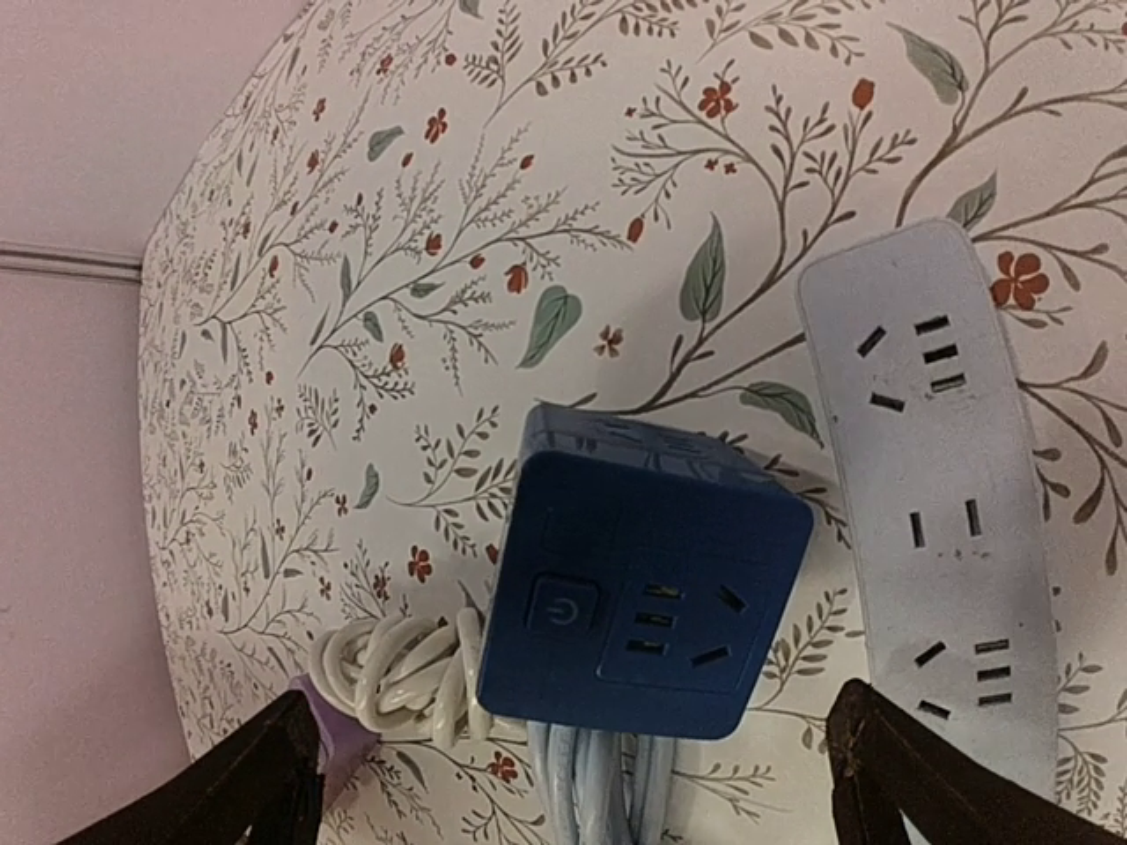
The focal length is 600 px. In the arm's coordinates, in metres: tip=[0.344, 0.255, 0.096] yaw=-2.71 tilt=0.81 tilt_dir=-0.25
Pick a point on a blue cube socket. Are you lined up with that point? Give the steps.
Blue cube socket: pixel (652, 553)
Going straight down, the gripper lands at: (658, 678)
Offset right in the image ≈ 0.002 m
Offset up in the image ≈ 0.029 m
Image right, in the arm's axes = (cos(yaw), sin(yaw)) = (cos(-2.71), sin(-2.71)) = (-0.908, -0.418)
Image up, in the arm's axes = (-sin(yaw), cos(yaw)) = (0.418, -0.908)
Move = offset right × image right + offset up × image up = 0.002 × (-0.908, -0.418) + 0.029 × (0.418, -0.908) = (0.010, -0.027) m
Target = tip + move = (0.344, 0.255) + (0.010, -0.027) = (0.354, 0.228) m
Distance to move = √(0.010² + (-0.027)²) = 0.029 m
Lined up (within 0.02 m)? 0.029 ≥ 0.02, so no
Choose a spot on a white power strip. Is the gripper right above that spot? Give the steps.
White power strip: pixel (928, 426)
Going straight down, the gripper lands at: (658, 678)
Offset right in the image ≈ 0.050 m
Offset up in the image ≈ 0.051 m
Image right, in the arm's axes = (cos(yaw), sin(yaw)) = (cos(-2.71), sin(-2.71)) = (-0.908, -0.418)
Image up, in the arm's axes = (-sin(yaw), cos(yaw)) = (0.418, -0.908)
Move = offset right × image right + offset up × image up = 0.050 × (-0.908, -0.418) + 0.051 × (0.418, -0.908) = (-0.024, -0.067) m
Target = tip + move = (0.344, 0.255) + (-0.024, -0.067) = (0.320, 0.188) m
Distance to move = √((-0.024)² + (-0.067)²) = 0.071 m
Lined up (within 0.02 m)? 0.071 ≥ 0.02, so no
